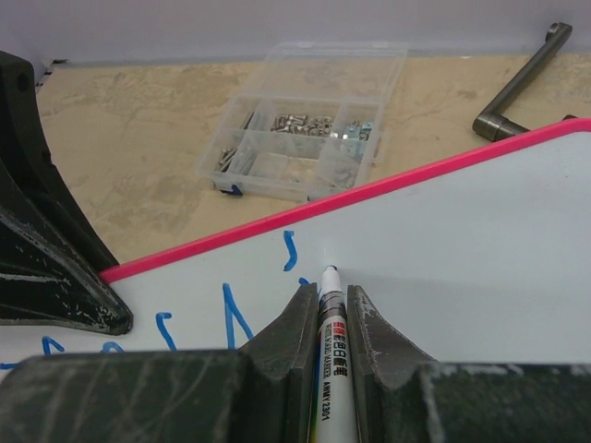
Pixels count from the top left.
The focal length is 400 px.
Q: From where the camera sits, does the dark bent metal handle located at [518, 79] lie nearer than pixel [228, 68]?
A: Yes.
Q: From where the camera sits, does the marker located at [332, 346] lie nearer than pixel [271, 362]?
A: No.
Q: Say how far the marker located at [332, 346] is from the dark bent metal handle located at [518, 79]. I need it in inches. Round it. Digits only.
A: 18
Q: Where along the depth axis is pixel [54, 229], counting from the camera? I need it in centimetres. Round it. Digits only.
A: 18
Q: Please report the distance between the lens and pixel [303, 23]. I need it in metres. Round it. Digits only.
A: 0.58
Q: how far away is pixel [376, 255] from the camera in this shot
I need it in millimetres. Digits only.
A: 182
